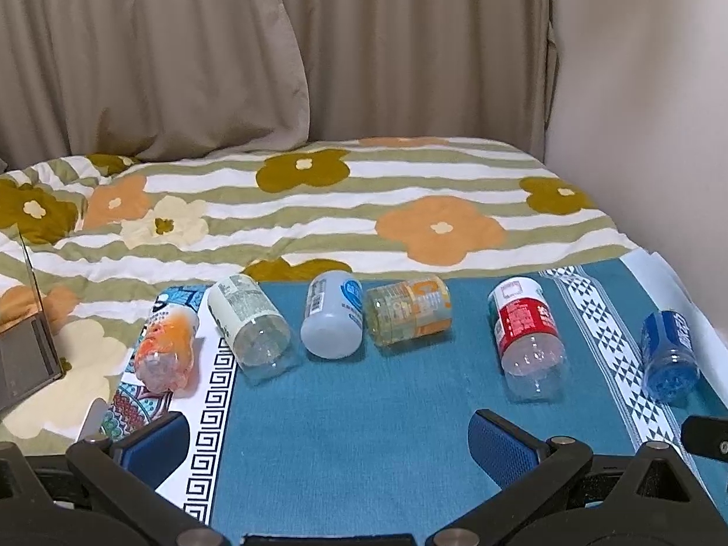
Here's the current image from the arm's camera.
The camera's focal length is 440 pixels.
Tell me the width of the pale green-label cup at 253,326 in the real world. 6.0 centimetres wide.
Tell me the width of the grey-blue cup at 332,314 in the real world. 5.7 centimetres wide.
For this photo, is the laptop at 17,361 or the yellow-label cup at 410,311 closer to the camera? The yellow-label cup is nearer the lens.
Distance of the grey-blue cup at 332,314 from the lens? Roughly 41.1 centimetres from the viewpoint.
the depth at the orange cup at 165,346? Its depth is about 39.5 centimetres.
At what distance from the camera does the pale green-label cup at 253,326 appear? 40.9 centimetres or so.
